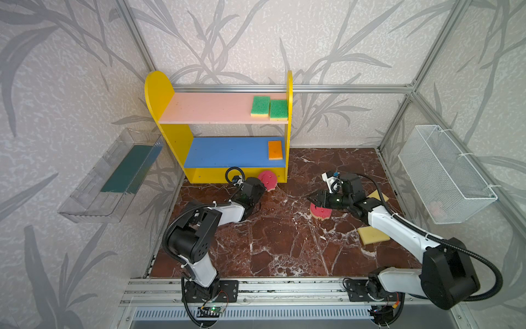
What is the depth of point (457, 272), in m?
0.438
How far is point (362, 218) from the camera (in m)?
0.629
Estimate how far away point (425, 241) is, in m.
0.461
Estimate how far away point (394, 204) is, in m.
0.993
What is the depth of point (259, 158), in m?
0.987
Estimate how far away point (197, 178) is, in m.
1.084
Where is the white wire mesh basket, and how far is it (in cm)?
(456, 193), 62.4 cm
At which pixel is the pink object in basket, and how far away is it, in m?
(437, 210), 0.742 m
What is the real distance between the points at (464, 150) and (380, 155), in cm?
52.1
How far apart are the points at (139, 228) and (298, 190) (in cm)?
72.5
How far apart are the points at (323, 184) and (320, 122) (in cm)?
35.3
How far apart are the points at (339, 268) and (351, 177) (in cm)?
39.4
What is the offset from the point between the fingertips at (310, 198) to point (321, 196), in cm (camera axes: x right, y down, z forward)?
2.6, -1.8, -8.5
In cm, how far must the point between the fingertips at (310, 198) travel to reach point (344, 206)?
16.1
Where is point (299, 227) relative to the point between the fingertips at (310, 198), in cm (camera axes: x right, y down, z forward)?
-3.8, 14.7, 7.1
